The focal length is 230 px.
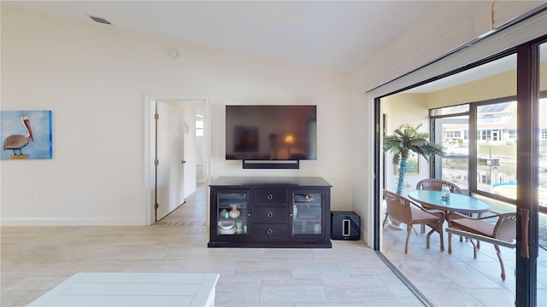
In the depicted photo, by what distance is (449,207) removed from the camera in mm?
2578

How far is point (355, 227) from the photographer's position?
3.15 metres

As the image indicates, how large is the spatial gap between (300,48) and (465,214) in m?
2.88

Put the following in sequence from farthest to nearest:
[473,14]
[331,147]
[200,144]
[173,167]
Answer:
[200,144] → [173,167] → [331,147] → [473,14]

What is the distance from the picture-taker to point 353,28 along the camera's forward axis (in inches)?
85.0

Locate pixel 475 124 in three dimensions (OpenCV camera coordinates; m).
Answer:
(2.38, -0.35, 2.72)

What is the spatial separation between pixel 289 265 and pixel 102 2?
365cm

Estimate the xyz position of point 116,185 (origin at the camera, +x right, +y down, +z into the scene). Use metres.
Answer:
(-2.48, 0.51, 3.65)

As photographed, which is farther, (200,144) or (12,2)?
(200,144)

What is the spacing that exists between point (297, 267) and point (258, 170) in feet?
4.91

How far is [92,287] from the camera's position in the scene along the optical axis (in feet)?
4.60

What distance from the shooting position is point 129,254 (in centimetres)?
276

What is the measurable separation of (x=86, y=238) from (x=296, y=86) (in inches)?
144

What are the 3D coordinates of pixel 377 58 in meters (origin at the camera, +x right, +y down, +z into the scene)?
(1.17, -1.08, 2.61)

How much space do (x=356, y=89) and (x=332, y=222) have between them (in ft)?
6.17

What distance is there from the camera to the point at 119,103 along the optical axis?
3.62 metres

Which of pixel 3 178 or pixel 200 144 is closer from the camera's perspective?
pixel 3 178

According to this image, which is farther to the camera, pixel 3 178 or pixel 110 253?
pixel 3 178

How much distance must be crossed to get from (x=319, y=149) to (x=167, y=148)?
2.64 m

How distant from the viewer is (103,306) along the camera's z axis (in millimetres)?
1238

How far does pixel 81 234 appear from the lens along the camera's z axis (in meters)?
3.29

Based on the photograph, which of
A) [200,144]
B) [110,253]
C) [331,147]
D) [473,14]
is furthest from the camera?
[200,144]

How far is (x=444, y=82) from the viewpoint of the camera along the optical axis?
12.3ft
